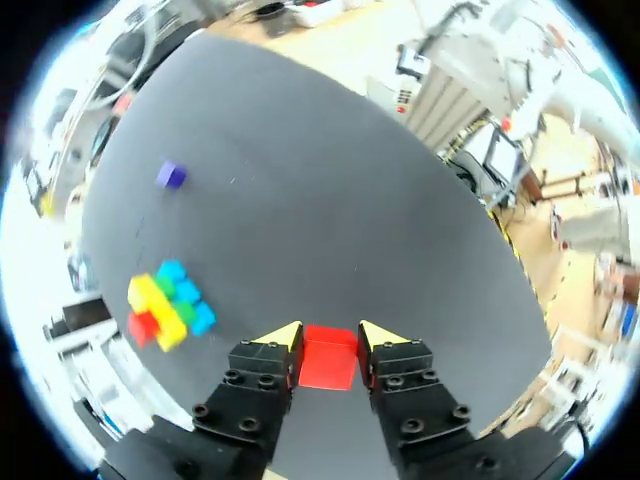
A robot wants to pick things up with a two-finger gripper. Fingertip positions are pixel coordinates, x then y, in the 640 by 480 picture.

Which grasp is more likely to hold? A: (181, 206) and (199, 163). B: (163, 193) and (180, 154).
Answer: B

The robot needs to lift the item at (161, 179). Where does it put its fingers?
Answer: [[161, 196], [195, 161]]

